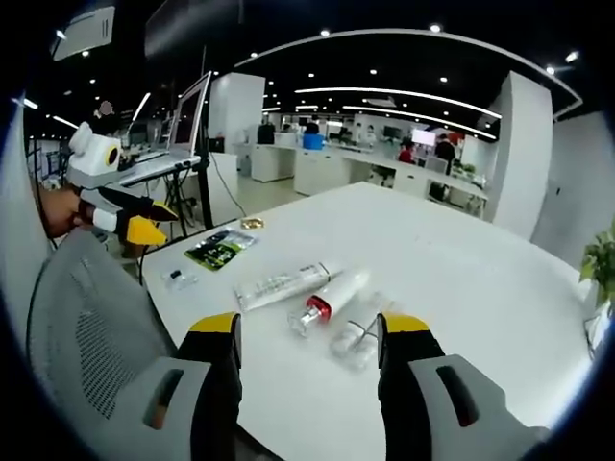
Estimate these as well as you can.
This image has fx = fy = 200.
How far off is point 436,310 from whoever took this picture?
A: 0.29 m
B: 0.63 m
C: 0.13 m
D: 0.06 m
A
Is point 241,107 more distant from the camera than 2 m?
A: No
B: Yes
B
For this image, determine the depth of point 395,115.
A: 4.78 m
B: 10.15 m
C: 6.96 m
A
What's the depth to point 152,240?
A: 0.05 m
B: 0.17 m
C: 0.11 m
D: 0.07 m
B
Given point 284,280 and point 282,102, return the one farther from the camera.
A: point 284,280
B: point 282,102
B
